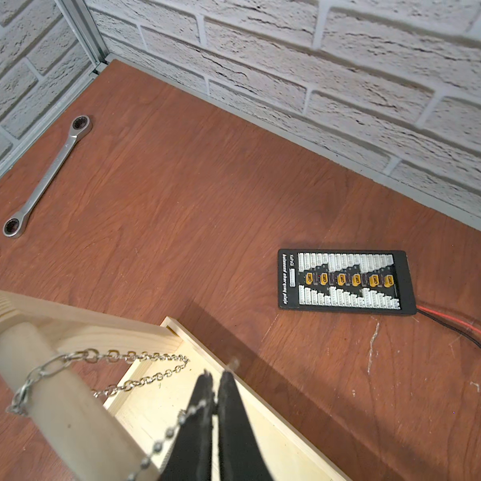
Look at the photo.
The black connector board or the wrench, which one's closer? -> The black connector board
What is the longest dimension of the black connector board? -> 14.3 centimeters
